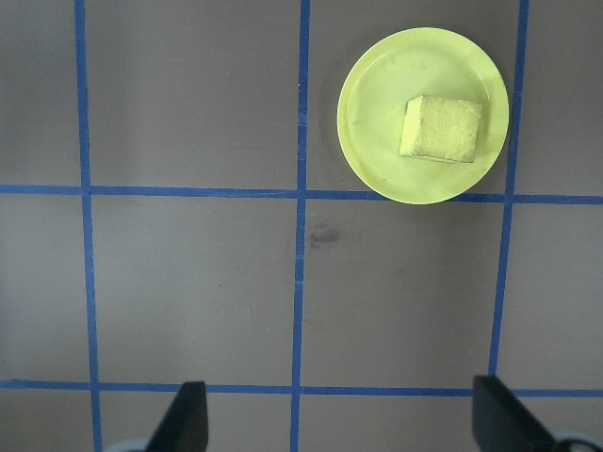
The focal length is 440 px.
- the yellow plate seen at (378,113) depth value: 48.1 cm
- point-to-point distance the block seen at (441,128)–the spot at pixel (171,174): 29.5 cm
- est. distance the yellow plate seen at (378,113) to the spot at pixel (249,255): 21.7 cm
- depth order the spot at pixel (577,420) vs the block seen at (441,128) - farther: the spot at pixel (577,420)
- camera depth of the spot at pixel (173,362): 52.6 cm
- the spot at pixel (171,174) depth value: 49.2 cm
